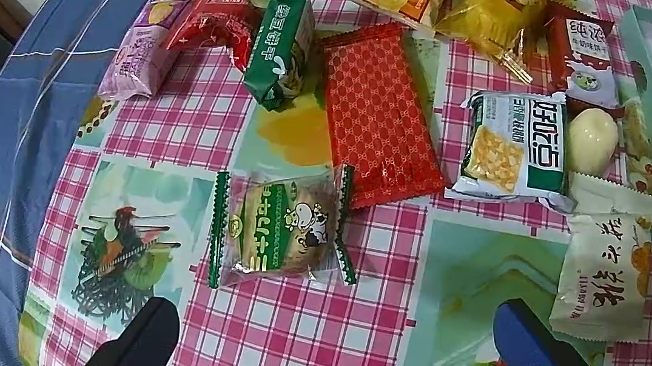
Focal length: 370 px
**Question:** Coming at the red checked packet @ <378, 129> from the same side as the green packet @ <270, 228>: is that the left or right in the camera image?
**Answer:** Left.

**Question:** If the red checked packet @ <378, 129> slid steadily leftward across the picture while the green packet @ <270, 228> stayed put, would their side-to-side gap shrink at first?
**Answer:** Yes.

